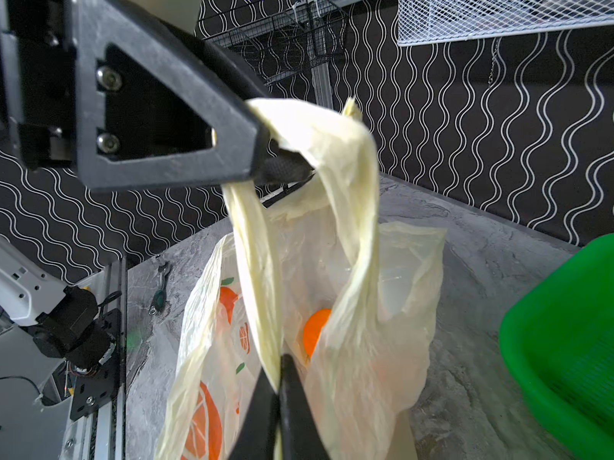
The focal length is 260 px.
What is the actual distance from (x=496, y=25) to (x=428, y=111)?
282 mm

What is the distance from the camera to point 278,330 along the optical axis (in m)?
0.085

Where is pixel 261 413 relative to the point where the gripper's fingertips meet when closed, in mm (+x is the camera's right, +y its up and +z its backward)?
(-2, 4, 28)

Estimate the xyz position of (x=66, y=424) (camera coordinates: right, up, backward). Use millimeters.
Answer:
(-378, -285, -369)

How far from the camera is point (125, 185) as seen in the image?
0.087m

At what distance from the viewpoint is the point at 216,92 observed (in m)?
0.071

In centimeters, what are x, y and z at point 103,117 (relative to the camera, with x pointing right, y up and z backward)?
(-7.1, 3.7, -8.2)

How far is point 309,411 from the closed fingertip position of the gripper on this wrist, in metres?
0.028

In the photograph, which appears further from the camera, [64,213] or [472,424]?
[64,213]

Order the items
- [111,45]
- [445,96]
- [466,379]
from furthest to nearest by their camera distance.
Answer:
[445,96] > [466,379] > [111,45]

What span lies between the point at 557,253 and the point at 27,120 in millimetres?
629

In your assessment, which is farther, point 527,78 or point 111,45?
point 527,78

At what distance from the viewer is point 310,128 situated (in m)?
0.075

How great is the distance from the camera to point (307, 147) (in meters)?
0.075

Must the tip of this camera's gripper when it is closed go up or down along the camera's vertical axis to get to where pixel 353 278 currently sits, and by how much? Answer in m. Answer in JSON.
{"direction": "up", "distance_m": 0.031}

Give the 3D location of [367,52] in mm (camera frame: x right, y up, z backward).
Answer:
(145, 408, -646)

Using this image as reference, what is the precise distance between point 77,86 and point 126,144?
2.3 cm

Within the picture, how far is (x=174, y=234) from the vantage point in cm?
74.0

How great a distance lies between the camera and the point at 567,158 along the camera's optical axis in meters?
0.449

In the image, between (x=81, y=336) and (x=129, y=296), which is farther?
(x=129, y=296)

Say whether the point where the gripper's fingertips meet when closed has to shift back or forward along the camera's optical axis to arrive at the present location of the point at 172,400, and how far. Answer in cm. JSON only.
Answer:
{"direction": "forward", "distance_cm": 8.4}

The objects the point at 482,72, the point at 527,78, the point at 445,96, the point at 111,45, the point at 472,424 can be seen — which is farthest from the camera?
the point at 445,96

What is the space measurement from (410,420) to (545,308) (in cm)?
18.7

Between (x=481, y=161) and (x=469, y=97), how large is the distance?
119mm

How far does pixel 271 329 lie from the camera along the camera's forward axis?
84 millimetres

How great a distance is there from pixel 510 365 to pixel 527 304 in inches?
2.92

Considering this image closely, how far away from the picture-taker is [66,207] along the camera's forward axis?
561 mm
